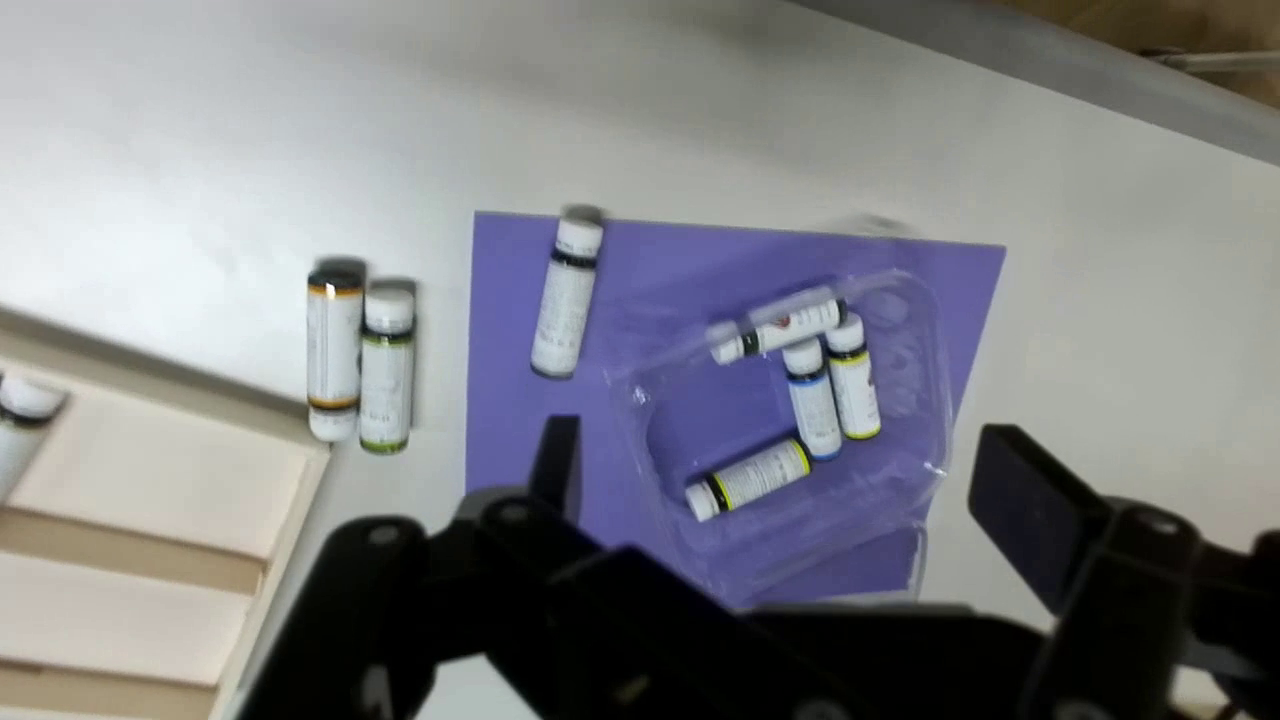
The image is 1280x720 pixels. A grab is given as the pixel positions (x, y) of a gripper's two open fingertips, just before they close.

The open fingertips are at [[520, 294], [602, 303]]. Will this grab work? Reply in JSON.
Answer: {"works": true}

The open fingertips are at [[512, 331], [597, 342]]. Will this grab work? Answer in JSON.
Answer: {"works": true}

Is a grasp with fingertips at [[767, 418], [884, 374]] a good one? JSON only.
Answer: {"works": true}

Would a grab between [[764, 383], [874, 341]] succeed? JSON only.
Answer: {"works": true}

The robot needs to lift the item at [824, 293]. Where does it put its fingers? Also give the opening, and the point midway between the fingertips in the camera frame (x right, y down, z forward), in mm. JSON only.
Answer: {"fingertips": [[766, 395], [869, 286]], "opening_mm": 90, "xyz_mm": [105, -13, 444]}

